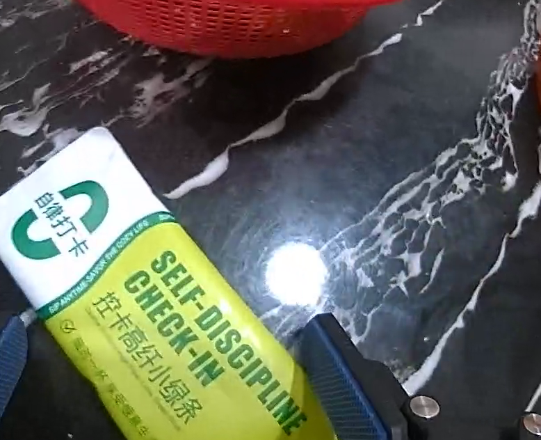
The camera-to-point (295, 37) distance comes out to 13.7 cm.
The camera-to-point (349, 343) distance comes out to 10.5 cm.
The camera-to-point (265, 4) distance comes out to 10.1 cm.
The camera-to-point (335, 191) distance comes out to 14.9 cm.
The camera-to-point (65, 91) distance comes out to 14.2 cm.
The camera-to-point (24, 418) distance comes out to 9.7 cm.
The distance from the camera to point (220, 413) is 10.4 cm.
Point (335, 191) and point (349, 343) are 6.0 cm apart.
